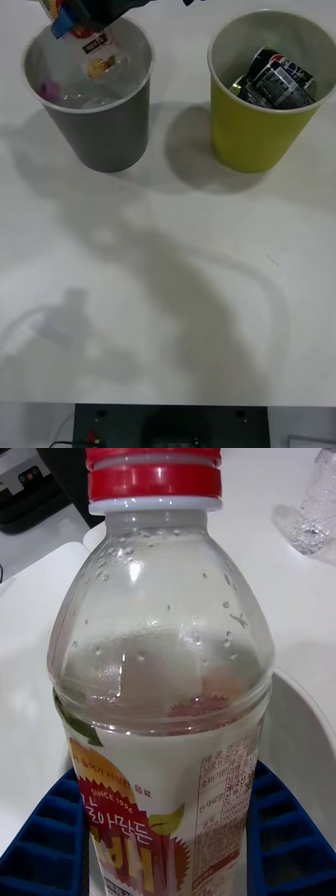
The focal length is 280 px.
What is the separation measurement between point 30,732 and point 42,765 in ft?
0.213

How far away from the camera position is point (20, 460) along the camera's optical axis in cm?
178.0

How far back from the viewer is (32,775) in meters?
0.447

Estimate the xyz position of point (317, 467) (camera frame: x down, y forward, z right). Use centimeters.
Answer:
(-32.3, 42.7, 23.9)

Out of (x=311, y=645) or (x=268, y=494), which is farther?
(x=268, y=494)

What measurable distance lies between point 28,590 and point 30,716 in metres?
0.302

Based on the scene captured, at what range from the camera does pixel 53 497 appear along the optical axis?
192.6 centimetres

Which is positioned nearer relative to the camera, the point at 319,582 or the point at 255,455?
the point at 319,582

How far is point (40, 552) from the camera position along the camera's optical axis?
1868mm

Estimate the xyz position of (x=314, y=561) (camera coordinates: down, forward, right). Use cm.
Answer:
(-22.0, 53.1, 29.2)

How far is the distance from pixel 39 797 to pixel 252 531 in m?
0.655

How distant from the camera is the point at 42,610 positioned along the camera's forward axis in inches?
23.04

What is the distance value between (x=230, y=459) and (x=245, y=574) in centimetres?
39.7

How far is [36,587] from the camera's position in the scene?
615 millimetres

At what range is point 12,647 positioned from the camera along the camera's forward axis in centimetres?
55.9

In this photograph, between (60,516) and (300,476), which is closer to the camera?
(300,476)

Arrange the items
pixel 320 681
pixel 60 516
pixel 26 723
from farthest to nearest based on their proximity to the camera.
pixel 60 516, pixel 26 723, pixel 320 681

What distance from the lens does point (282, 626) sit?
0.487 meters

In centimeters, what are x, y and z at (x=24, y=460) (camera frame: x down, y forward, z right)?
(-140.5, 178.7, -92.5)

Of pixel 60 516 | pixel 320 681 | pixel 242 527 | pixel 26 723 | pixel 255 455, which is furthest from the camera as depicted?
pixel 60 516

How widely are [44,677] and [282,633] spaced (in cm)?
44.2

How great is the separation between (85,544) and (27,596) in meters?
0.184

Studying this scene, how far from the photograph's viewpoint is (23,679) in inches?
20.59
